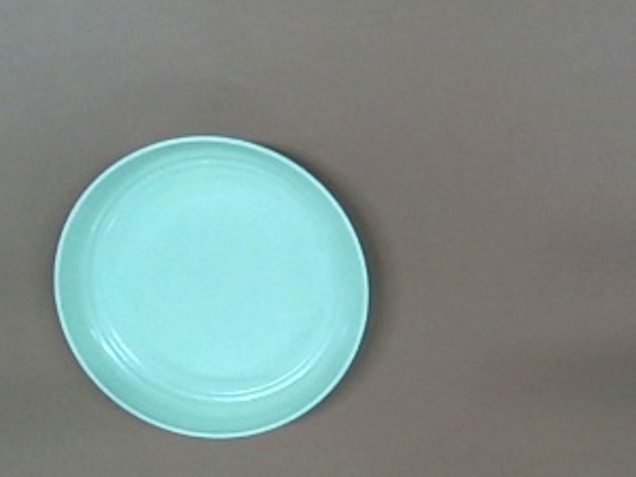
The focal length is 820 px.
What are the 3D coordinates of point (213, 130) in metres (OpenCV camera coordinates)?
(-0.065, -0.068, 0.533)

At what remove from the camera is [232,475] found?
1.906 ft

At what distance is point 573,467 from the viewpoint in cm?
55.6

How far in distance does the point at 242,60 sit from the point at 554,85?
0.640 feet

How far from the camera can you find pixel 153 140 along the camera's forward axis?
0.54 meters

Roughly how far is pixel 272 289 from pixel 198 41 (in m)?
0.16

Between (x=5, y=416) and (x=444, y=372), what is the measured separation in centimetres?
30.5

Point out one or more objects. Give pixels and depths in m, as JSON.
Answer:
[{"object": "green plate", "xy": [213, 287], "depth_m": 0.547}]

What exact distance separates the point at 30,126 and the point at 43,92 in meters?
0.02

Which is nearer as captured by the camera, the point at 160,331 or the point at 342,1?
the point at 342,1

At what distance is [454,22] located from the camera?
50.5cm

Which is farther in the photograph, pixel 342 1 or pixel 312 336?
pixel 312 336

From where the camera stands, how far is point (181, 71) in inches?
20.73

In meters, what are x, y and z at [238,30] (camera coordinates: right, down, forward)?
(-0.048, -0.128, 0.518)

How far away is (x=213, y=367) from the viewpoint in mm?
558

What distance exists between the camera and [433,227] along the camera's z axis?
53.1 cm

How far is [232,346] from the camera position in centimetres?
55.4
